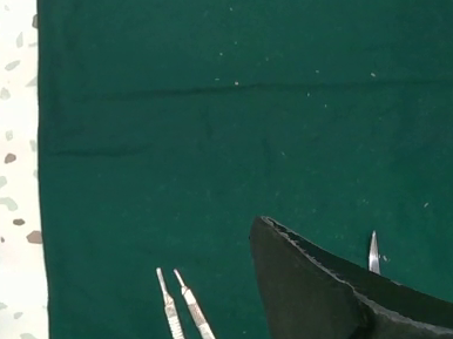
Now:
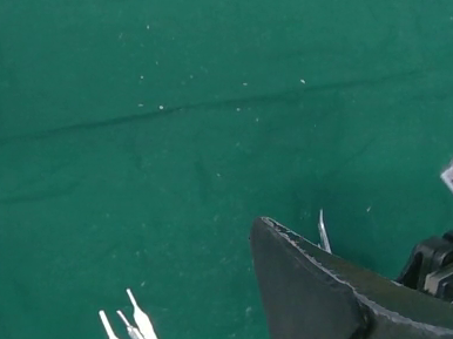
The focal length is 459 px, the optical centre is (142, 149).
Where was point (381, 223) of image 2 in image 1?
[438, 219]
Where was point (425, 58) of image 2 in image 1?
out of view
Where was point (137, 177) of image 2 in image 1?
[207, 146]
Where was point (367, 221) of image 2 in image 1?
[424, 215]
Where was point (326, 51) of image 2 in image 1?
[398, 48]
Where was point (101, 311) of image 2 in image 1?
[158, 268]
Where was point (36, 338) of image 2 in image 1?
[95, 286]
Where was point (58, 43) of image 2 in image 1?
[146, 15]
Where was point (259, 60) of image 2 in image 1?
[333, 50]
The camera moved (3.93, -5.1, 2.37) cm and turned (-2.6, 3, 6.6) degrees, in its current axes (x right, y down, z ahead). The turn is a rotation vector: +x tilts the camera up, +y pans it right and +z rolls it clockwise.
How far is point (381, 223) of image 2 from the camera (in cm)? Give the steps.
In image 1: (438, 219)
Lens distortion: small
Corrected for the turn = (438, 219) rotated by (2.6, -3, -6.6) degrees = (409, 164)
Disparity in y = 164 - 223 = -59 px
Pixels from centre = 164 - 149 = 15 px
Depth = (focal length * move down - pixels from centre * move ahead) / disparity = (459 * (-5.1) - 15 * 2.37) / (-59) = (-2340.9 - 35.55) / (-59) = -2376.45 / (-59) = 40.3 cm
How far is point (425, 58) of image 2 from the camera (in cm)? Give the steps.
In image 1: out of view, so can't triangulate
Depth ~ 41.6 cm
